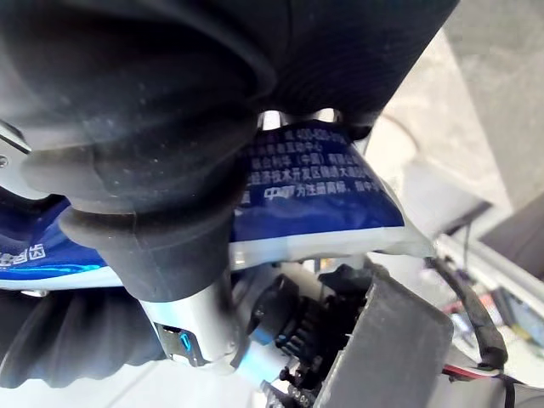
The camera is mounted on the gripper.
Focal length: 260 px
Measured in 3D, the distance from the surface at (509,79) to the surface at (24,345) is 39.7 cm.
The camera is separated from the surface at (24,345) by 15.3 cm.
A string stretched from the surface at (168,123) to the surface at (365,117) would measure 8.3 cm.
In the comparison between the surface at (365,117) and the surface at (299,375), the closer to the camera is the surface at (365,117).
